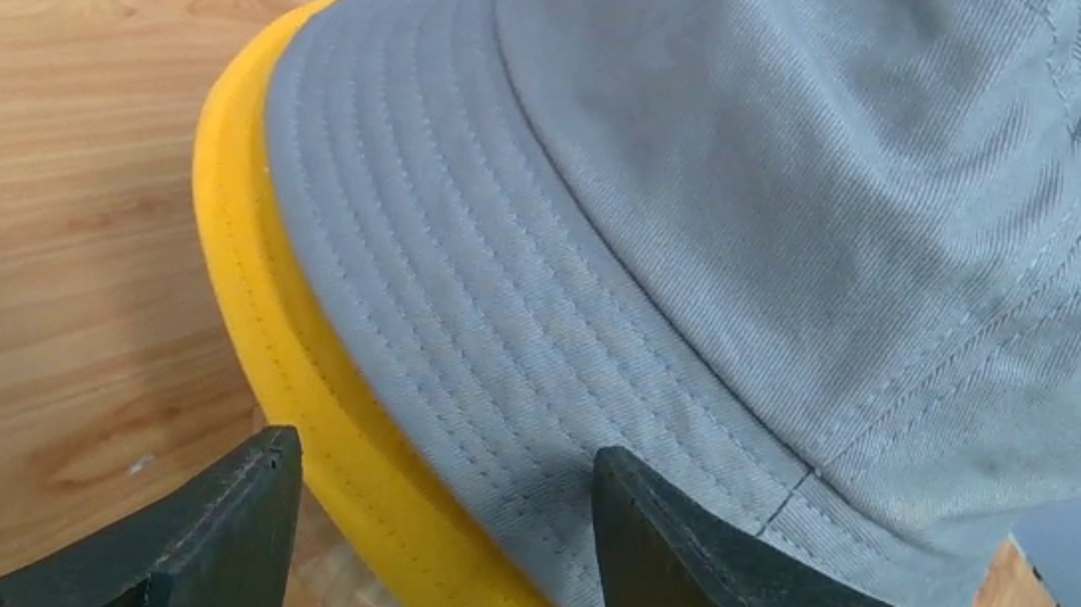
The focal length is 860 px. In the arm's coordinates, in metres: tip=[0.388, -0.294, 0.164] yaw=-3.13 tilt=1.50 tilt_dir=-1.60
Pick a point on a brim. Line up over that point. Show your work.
Brim: pixel (449, 572)
Going straight down, the gripper lands at: (445, 457)
Gap right in the image ≈ 0.009 m
Gap up in the image ≈ -0.015 m
Image right, in the arm's axes = (cos(yaw), sin(yaw)) = (cos(-3.13), sin(-3.13)) = (-1.000, -0.012)
Image up, in the arm's axes = (-sin(yaw), cos(yaw)) = (0.012, -1.000)
Move = gap right · image right + gap up · image up = 0.009 · (-1.000, -0.012) + (-0.015) · (0.012, -1.000) = (-0.009, 0.015) m
New position = tip + move = (0.388, -0.294) + (-0.009, 0.015) = (0.379, -0.279) m
Distance to move = √((-0.009)² + 0.015²) = 0.017 m
Lined up to begin with (within 0.02 m)? 0.017 < 0.02, so yes
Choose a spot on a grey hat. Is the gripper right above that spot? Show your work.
Grey hat: pixel (776, 173)
Going straight down, the gripper lands at: (445, 457)
Gap right in the image ≈ 0.025 m
Gap up in the image ≈ 0.033 m
Image right, in the arm's axes = (cos(yaw), sin(yaw)) = (cos(-3.13), sin(-3.13)) = (-1.000, -0.012)
Image up, in the arm's axes = (-sin(yaw), cos(yaw)) = (0.012, -1.000)
Move = gap right · image right + gap up · image up = 0.025 · (-1.000, -0.012) + 0.033 · (0.012, -1.000) = (-0.025, -0.033) m
New position = tip + move = (0.388, -0.294) + (-0.025, -0.033) = (0.363, -0.327) m
Distance to move = √((-0.025)² + (-0.033)²) = 0.041 m
Lined up (within 0.02 m)? 0.041 ≥ 0.02, so no
